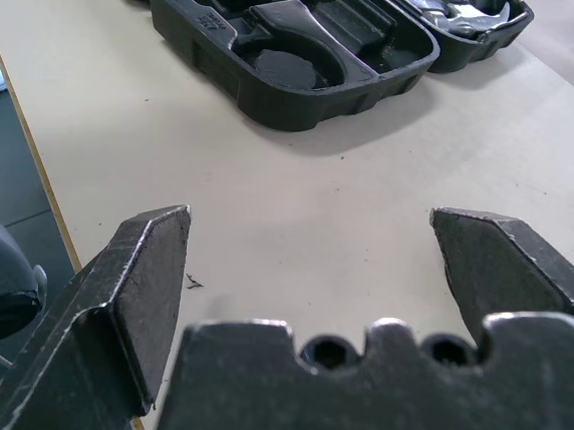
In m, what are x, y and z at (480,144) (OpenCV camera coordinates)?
(0.105, -0.038, 0.212)

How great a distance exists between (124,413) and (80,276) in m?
0.025

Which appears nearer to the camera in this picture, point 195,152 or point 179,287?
point 179,287

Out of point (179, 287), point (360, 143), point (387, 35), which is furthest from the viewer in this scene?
point (387, 35)

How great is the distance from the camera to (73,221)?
0.128 m

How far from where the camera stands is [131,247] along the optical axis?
0.069m

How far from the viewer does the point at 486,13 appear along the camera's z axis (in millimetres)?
298

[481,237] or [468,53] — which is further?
[468,53]

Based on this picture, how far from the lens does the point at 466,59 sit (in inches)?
10.13

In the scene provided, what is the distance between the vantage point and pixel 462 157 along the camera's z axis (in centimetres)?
20.2

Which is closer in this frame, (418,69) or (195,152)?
(195,152)

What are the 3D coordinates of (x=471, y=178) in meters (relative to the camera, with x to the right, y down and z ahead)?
(0.090, -0.018, 0.193)

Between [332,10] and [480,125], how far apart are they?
118 millimetres

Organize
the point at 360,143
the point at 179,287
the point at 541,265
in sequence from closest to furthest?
the point at 541,265
the point at 179,287
the point at 360,143

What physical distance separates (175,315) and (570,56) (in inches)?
14.88

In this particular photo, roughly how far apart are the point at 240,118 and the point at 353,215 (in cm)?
7.0

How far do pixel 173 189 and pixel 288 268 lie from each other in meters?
0.052

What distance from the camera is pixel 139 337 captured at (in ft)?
0.214

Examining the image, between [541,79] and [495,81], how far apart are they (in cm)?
4.5

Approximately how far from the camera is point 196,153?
0.162 m

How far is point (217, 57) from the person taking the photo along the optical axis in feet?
0.587

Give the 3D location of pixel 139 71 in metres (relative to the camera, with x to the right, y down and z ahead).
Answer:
(-0.070, -0.069, 0.186)

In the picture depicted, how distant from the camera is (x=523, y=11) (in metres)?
0.292
